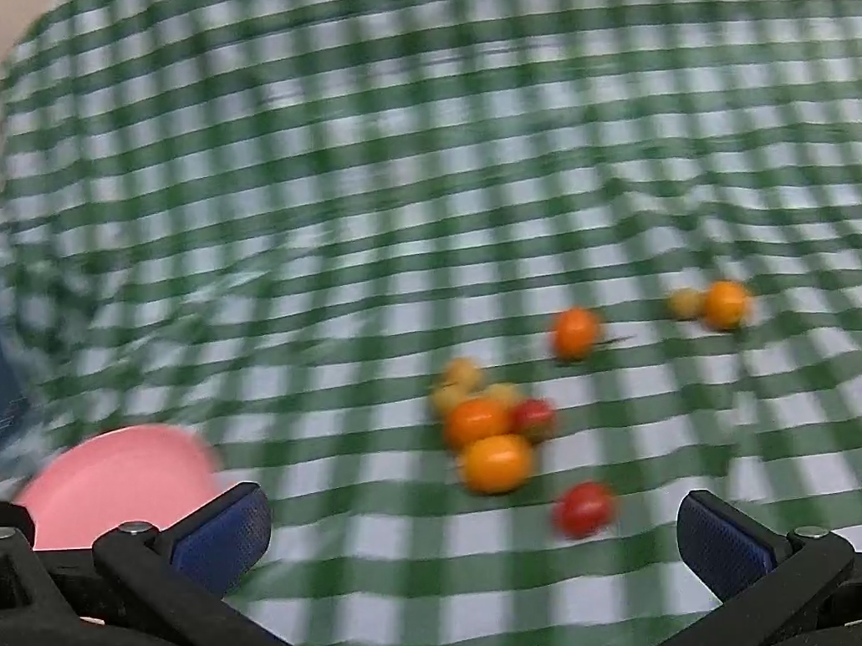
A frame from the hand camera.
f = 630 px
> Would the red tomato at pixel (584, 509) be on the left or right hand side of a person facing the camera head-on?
left
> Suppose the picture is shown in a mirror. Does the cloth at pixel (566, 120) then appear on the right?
no
